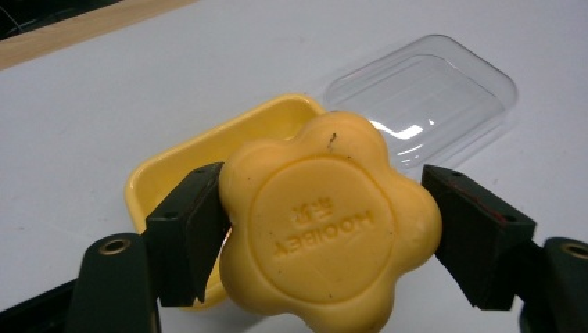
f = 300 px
Query: Where along the depth axis is the point at <194, 81>, counting from the camera, in millimetres? No need to be exact.
Result: About 262 mm.
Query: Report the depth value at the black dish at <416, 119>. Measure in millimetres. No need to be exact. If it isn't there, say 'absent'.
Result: absent
Query: Point to a yellow soap dish. If it isn't there, say 'absent'.
Result: <201, 149>
Query: Guess how far the yellow flower-shaped soap bar at <326, 235> is from the lens. Measure in millimetres. No need to be exact. If it isn't there, say 'absent'.
Result: It's about 72 mm away.
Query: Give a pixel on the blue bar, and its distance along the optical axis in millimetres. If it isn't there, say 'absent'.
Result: absent
Query: closer to camera: the point at <103, 89> or the point at <456, 272>?
Result: The point at <456, 272> is in front.
